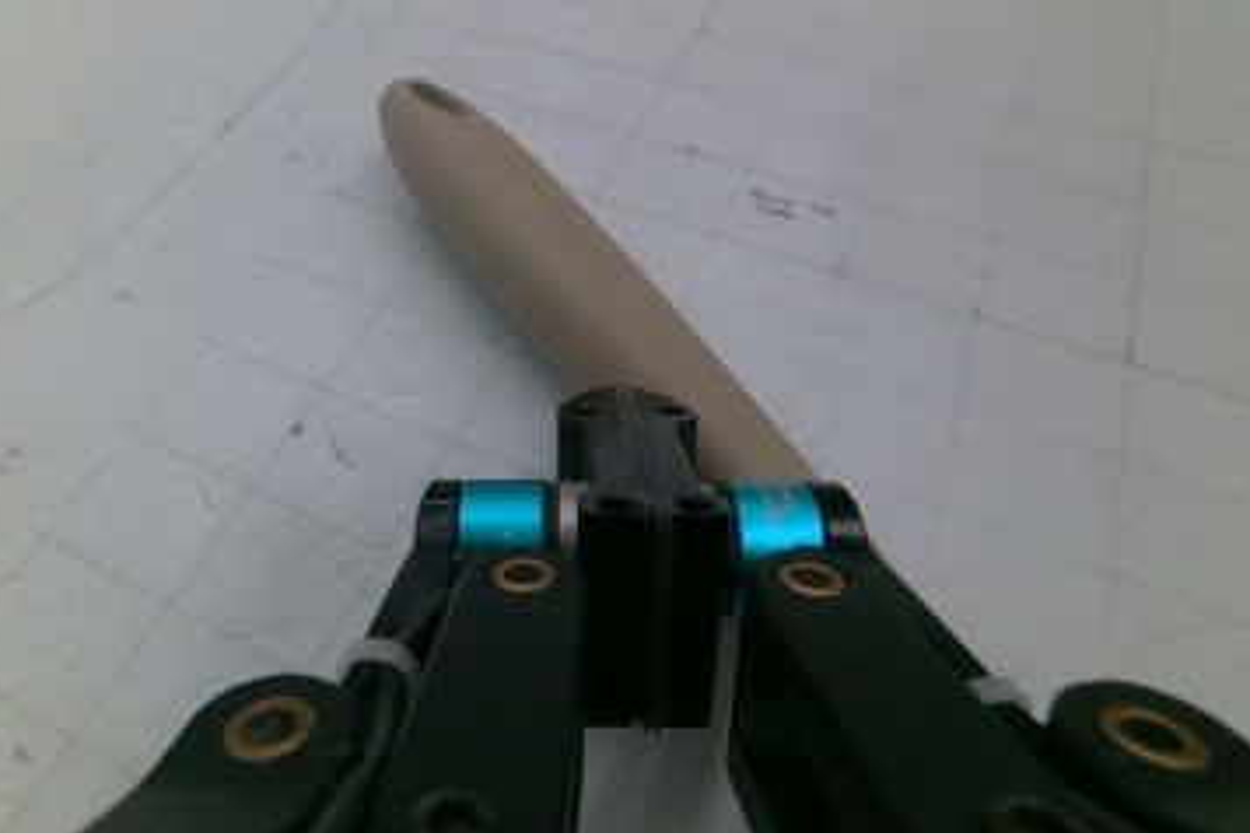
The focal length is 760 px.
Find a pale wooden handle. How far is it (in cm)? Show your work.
Pixel: (558, 274)
Edge pixels: (537, 340), (625, 260)
Span in the image = sqrt((625 - 537)^2 + (340 - 260)^2) = 119 px
Real span ≈ 1.6 cm
Distance = focal length * real span / span in the image = 760 * 1.6 / 119 = 10.2 cm
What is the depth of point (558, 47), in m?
0.171
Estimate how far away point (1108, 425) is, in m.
0.117
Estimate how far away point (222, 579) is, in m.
0.107
